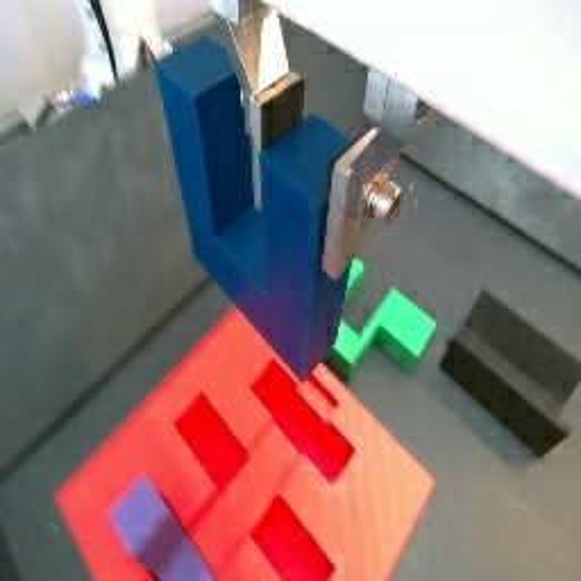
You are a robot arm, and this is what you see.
Prompt: So how much further back is the surface at (144, 409) than the surface at (330, 307), then?
Response: 15.3 cm

Prompt: So how much further back is the surface at (182, 368) than the surface at (278, 314), then?
Response: 16.5 cm

Prompt: depth of the surface at (289, 502)
Response: 29.6 cm

Prompt: Any idea how far the surface at (289, 502) is from the surface at (423, 511)?
Response: 14.1 cm

Prompt: How far apart, point to point, are the surface at (293, 482) and the surface at (278, 314)?
Response: 16.1 cm

Prompt: I'm wondering how far the surface at (330, 307) is from the surface at (144, 409).
Response: 23.1 cm

Prompt: What's the distance from my viewpoint to the surface at (293, 482)?
Response: 30.3 cm

